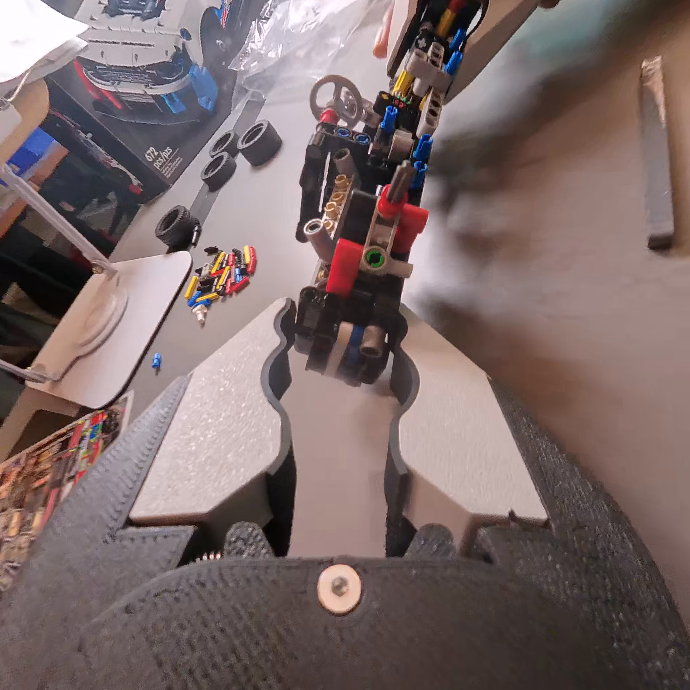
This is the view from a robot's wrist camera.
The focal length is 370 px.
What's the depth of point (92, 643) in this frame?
4.5 cm.
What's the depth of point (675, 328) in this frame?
13.6 cm.
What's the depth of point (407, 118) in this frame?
16.7 cm.
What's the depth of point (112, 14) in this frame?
39.7 cm.
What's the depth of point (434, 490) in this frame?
6.8 cm.
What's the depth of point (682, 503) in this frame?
11.4 cm.
